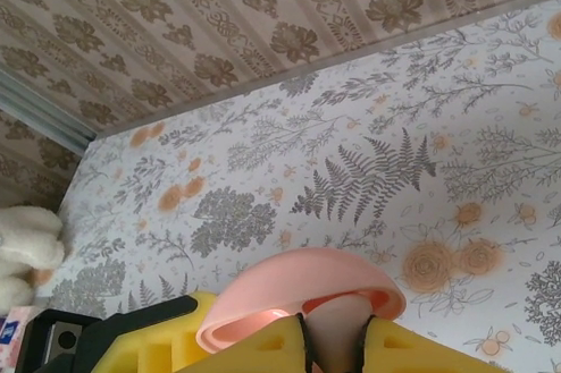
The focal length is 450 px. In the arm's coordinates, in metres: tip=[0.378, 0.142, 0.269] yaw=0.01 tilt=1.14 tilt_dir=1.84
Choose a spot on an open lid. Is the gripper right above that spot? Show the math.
Open lid: at (291, 289)
Going straight down, the gripper lands at: (333, 344)
Offset right in the image ~ -0.004 m
Offset up in the image ~ 0.010 m
Image right, in the arm's axes = (cos(yaw), sin(yaw)) = (cos(0.01), sin(0.01)) = (1.000, 0.010)
Image up, in the arm's axes = (-sin(yaw), cos(yaw)) = (-0.010, 1.000)
Move = offset right * image right + offset up * image up = -0.004 * (1.000, 0.010) + 0.010 * (-0.010, 1.000) = (-0.004, 0.010) m
Target = tip + move = (0.378, 0.142) + (-0.004, 0.010) = (0.374, 0.152) m
Length of the move = sqrt((-0.004)**2 + 0.010**2) = 0.011 m
Lined up (within 0.02 m)? 0.011 < 0.02, so yes
